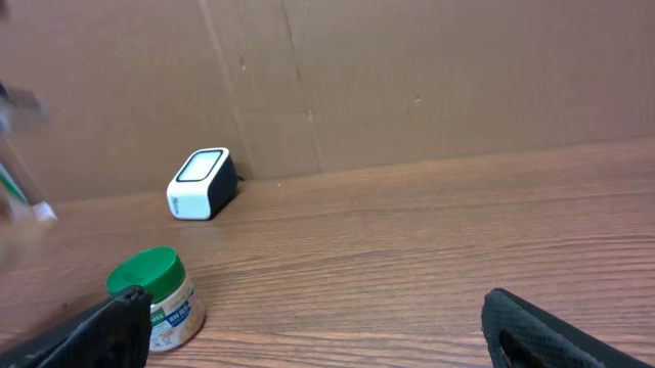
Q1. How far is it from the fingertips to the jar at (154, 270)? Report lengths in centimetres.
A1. 28 centimetres

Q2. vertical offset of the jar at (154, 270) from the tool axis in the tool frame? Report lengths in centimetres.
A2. 13 centimetres down

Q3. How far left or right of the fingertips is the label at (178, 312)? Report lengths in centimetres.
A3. 14 centimetres to the left

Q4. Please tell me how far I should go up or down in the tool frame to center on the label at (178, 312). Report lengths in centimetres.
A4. 18 centimetres down

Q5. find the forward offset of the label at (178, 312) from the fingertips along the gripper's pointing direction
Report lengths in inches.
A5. 7 inches

